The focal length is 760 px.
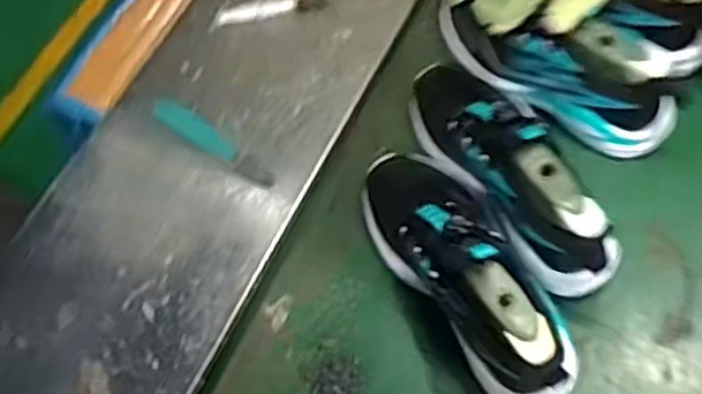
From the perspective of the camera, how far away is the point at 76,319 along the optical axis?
71.9 centimetres

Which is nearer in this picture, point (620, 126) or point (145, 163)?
point (620, 126)

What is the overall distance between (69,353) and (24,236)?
13.4 cm

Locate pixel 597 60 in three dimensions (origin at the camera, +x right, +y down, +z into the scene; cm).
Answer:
(21.0, -11.6, 61.8)

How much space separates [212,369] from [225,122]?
0.24 m

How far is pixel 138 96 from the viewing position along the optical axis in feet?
2.68

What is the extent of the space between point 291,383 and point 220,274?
11.3cm

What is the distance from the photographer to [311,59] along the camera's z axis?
791 mm

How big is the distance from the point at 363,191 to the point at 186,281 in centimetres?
17.7

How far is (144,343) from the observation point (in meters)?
0.70

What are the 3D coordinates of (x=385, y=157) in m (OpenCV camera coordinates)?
(0.034, -0.039, 0.733)

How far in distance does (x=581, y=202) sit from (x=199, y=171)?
0.38m

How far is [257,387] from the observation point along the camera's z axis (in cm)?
68.9

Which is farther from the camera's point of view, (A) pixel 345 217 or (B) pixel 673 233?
(A) pixel 345 217

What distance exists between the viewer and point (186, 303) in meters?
0.70

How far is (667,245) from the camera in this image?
0.67 metres

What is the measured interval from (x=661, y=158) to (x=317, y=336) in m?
0.36

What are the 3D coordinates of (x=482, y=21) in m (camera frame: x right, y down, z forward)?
(0.132, -0.177, 0.744)

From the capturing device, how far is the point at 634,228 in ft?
2.24

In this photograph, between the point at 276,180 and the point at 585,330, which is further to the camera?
the point at 276,180

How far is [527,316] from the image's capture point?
1.830 ft
